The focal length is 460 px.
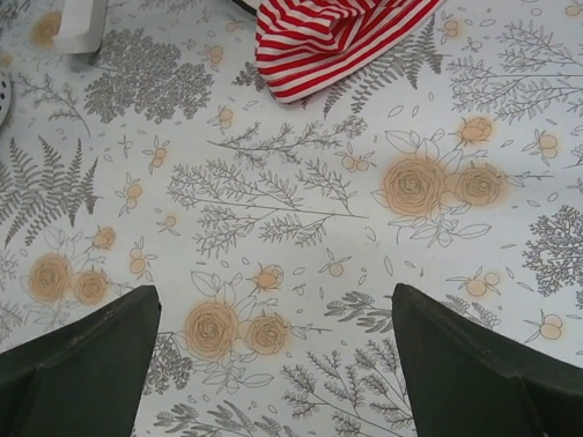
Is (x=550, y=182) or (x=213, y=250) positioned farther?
(x=213, y=250)

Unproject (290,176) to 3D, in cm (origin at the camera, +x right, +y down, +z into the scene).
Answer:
(-0.1, -3.0, 33.3)

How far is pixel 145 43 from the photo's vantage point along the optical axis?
15.60 inches

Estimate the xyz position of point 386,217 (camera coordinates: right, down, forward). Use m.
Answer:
(0.064, 0.000, 0.310)

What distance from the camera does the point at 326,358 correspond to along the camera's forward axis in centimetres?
29.5

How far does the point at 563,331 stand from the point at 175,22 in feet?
1.227

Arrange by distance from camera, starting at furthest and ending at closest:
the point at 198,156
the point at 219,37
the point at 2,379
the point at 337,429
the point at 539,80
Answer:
the point at 219,37, the point at 198,156, the point at 539,80, the point at 337,429, the point at 2,379

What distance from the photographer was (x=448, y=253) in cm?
29.5

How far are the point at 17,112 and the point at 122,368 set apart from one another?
15.26 inches

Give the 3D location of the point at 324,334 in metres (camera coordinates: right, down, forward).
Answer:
(0.022, 0.077, 0.299)

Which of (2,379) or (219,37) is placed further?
(219,37)

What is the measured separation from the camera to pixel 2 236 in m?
0.378

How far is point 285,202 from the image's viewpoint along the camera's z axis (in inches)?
12.95

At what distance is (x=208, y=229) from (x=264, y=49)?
0.135m

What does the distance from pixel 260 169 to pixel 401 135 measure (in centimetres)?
10.4

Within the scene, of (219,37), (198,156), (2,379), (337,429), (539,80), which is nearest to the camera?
(2,379)

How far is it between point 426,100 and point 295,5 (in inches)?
4.47

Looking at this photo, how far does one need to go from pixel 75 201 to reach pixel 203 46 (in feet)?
0.545

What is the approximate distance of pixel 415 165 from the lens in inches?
12.39

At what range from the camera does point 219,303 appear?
1.051ft

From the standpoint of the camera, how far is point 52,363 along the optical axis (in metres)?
0.080

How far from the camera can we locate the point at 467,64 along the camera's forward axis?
0.325m

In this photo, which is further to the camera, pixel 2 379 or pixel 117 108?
pixel 117 108
